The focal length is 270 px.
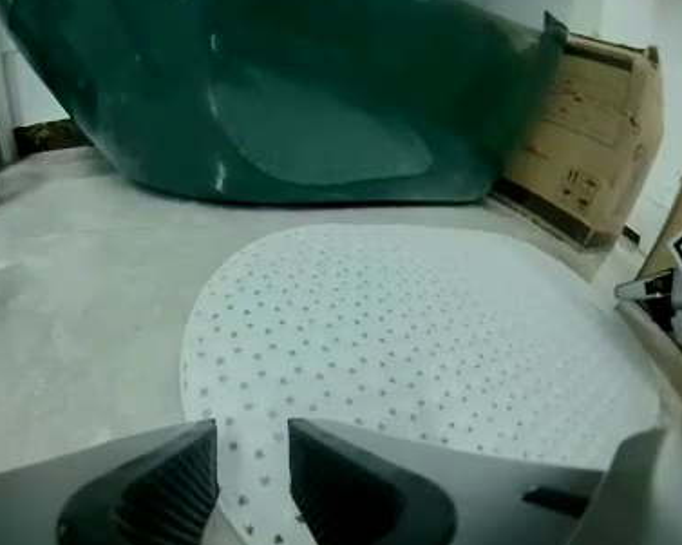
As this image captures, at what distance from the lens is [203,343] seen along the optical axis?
0.168 m

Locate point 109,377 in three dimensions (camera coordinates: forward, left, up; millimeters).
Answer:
(124, 140, -68)

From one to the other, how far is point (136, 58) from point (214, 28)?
87 mm

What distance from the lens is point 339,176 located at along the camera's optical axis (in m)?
0.391

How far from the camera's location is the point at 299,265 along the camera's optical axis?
11.07 inches

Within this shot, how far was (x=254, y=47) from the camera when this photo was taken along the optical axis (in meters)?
0.220

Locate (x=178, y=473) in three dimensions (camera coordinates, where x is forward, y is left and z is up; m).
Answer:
(0.066, 0.049, -0.067)

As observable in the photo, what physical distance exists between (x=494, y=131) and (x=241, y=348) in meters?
0.606

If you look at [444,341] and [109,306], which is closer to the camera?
[109,306]

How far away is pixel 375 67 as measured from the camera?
0.301 m

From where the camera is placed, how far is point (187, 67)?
0.206m

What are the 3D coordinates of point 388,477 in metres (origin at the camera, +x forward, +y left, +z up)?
(0.070, -0.017, -0.058)

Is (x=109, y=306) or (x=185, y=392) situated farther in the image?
(x=109, y=306)

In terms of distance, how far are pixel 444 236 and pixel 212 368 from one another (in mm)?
402

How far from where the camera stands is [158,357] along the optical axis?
0.149m

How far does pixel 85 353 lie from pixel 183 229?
189 mm

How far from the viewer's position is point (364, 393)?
7.01 inches

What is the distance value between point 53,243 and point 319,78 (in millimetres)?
359

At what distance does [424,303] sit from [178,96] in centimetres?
33.3

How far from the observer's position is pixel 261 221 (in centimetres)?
33.7

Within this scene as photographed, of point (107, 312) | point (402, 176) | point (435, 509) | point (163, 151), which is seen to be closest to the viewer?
point (435, 509)

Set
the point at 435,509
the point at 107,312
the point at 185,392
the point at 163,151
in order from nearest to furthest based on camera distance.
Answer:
the point at 435,509
the point at 185,392
the point at 107,312
the point at 163,151

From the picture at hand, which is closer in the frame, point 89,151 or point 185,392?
point 185,392
